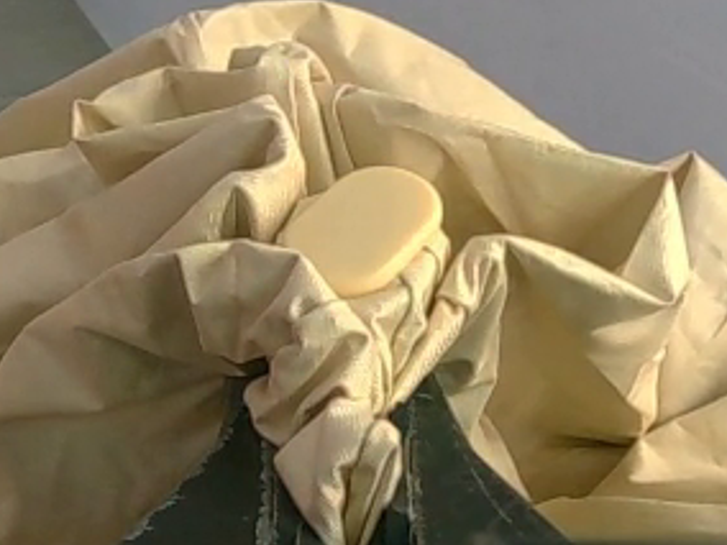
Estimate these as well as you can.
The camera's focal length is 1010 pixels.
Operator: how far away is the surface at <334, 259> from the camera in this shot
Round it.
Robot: around 12 cm
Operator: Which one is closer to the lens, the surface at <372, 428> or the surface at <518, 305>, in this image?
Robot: the surface at <372, 428>
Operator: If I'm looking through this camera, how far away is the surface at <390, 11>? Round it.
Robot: around 75 cm
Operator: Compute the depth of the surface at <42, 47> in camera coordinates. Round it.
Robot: around 76 cm
